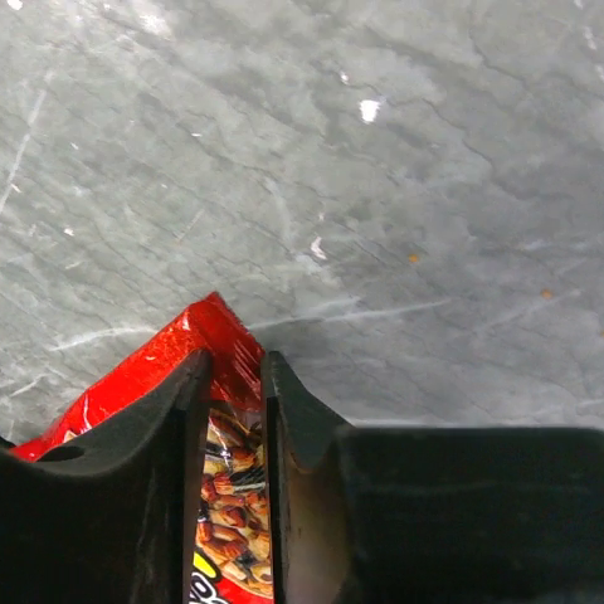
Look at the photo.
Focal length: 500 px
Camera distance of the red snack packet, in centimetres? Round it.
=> About 15 cm.
